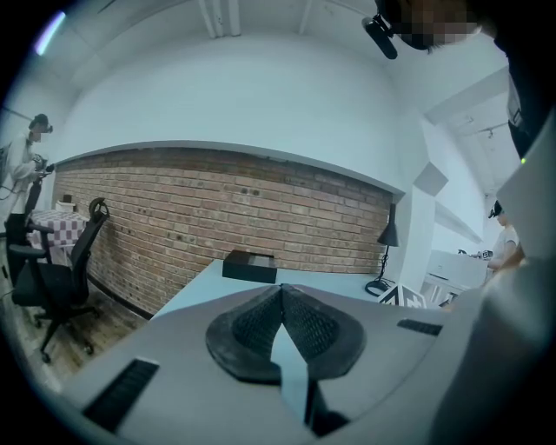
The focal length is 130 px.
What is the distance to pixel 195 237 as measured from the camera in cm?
74.7

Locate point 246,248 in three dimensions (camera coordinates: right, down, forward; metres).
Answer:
(-0.200, 0.164, 0.782)

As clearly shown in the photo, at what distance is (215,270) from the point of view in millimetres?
610

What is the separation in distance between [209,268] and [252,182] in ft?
1.79

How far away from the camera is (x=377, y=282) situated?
66.6 centimetres

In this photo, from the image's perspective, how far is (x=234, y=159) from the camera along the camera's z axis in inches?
29.80

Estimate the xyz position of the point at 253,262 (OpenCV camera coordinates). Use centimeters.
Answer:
(-12.3, 19.9, 60.7)

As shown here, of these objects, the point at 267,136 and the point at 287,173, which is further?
the point at 287,173

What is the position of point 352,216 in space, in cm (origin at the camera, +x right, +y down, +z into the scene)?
(51.2, -3.2, 85.1)

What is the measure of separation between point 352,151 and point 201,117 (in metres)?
0.93

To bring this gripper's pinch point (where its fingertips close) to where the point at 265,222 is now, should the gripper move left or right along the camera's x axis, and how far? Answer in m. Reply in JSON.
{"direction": "left", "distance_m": 0.090}

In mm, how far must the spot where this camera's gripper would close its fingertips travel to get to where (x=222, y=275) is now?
564

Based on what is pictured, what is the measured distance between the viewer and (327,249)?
838 millimetres

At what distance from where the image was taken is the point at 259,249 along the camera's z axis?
0.79 metres

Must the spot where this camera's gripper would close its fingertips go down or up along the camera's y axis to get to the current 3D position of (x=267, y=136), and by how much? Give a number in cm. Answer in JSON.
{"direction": "up", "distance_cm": 51.1}

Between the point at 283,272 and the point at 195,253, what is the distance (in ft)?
1.88

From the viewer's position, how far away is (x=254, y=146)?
2.092ft

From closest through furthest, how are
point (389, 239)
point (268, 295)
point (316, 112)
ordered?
1. point (268, 295)
2. point (389, 239)
3. point (316, 112)

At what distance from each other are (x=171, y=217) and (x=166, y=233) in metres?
0.12

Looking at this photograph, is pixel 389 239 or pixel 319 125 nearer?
pixel 389 239

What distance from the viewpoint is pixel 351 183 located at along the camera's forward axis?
2.766 feet

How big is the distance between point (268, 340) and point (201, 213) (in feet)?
2.71

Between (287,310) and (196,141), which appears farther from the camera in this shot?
(196,141)

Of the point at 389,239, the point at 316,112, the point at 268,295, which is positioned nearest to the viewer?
the point at 268,295

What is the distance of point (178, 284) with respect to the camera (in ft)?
2.42

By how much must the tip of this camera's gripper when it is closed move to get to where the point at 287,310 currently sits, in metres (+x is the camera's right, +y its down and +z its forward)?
(-0.001, 0.019, -0.015)

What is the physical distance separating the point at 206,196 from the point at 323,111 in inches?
36.05
